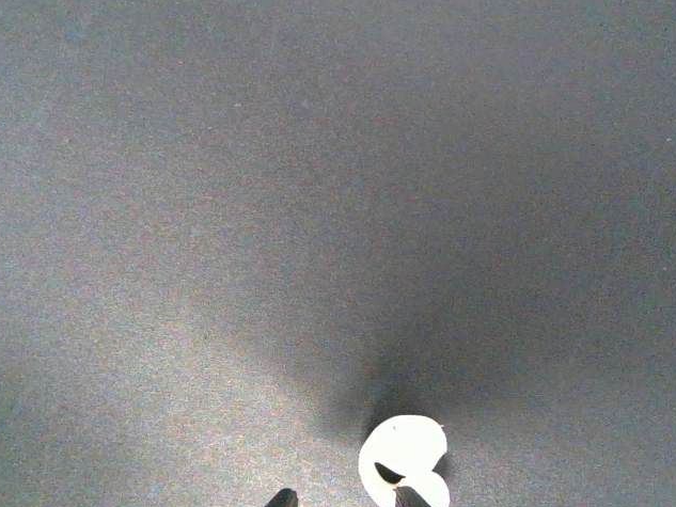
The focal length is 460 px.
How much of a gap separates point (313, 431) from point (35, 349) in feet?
0.279

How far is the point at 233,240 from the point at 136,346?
4.2 cm

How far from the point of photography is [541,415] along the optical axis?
125 mm

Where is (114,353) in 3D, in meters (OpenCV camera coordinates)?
(-0.065, 0.029, 0.133)

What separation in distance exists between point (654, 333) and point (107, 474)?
0.520ft

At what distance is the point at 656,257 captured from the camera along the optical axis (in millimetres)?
123

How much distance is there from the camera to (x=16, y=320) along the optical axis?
134 millimetres

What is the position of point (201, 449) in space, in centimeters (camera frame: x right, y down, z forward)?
(-3.9, 5.6, 13.1)

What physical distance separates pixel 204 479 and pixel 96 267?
69mm

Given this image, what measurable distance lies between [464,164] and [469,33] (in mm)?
35

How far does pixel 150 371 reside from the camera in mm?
132

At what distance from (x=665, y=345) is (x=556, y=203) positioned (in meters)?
0.048

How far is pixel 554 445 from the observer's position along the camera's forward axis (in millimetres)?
125

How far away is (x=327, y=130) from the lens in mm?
128

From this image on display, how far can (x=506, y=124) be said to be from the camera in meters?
0.125

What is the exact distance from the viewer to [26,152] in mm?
133

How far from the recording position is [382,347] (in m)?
0.128

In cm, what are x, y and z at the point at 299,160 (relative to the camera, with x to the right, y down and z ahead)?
(-1.1, -2.6, 12.8)
